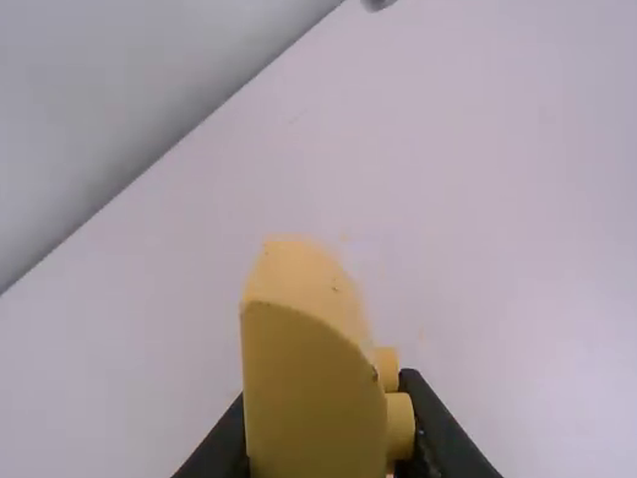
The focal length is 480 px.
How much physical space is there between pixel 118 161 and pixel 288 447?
0.338 metres

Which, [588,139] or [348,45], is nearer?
[588,139]

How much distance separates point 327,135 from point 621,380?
0.213 meters

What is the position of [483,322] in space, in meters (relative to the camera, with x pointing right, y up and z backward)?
(0.086, -0.044, -0.249)

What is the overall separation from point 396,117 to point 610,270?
0.496 ft

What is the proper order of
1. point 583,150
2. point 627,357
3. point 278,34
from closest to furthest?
point 627,357 → point 583,150 → point 278,34

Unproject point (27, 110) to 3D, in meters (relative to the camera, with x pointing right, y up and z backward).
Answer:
(-0.177, 0.078, -0.291)

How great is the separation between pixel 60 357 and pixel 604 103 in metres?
0.371

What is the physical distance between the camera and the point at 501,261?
10.08 inches

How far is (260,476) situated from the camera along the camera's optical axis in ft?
0.213

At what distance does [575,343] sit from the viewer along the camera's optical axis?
233mm

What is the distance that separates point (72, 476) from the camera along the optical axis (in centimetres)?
28.8

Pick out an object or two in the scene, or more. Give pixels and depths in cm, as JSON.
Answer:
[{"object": "yellow block", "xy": [311, 407], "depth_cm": 6.3}]

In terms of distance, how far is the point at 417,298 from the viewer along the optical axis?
263 millimetres

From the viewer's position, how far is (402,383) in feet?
0.287

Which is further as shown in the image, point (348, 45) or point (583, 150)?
point (348, 45)

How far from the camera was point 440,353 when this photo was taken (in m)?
0.250

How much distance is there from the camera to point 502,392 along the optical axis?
236 mm
